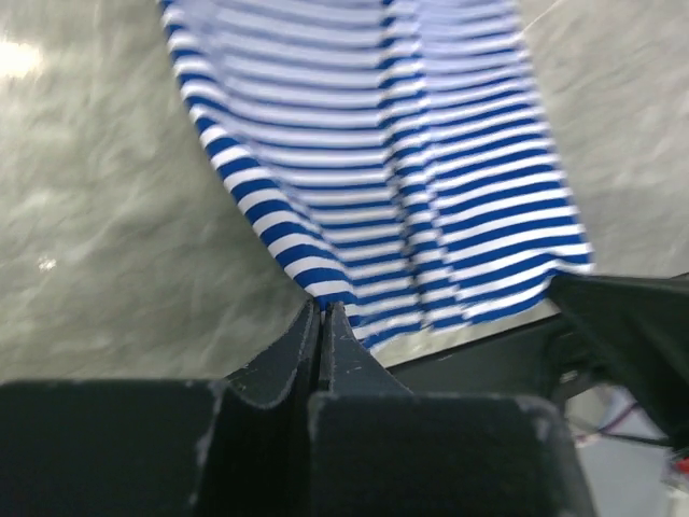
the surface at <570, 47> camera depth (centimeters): 30
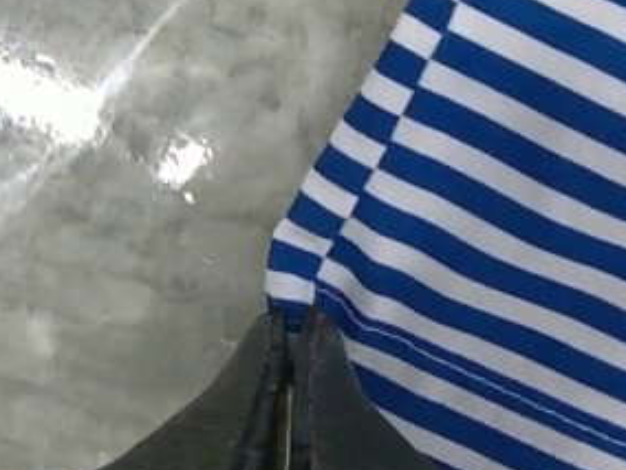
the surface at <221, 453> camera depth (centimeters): 9
